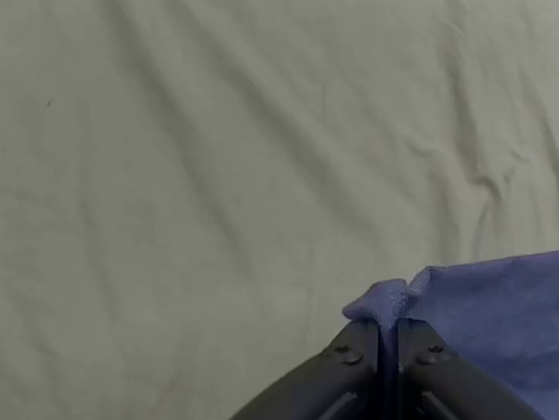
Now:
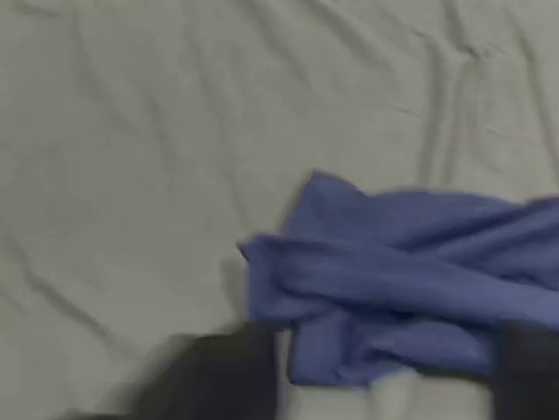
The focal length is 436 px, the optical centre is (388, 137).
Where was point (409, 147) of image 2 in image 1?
hidden
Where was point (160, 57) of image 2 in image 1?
[39, 240]
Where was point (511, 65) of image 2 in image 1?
[535, 186]
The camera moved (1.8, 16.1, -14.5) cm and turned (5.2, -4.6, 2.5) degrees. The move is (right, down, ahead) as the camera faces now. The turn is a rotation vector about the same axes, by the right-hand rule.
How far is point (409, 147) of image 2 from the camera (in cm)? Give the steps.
In image 1: hidden, so can't triangulate
Depth: about 36.6 cm
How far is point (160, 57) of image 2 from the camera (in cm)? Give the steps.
In image 1: (39, 240)
Lens distortion: too large to triangulate
Depth: about 35.5 cm
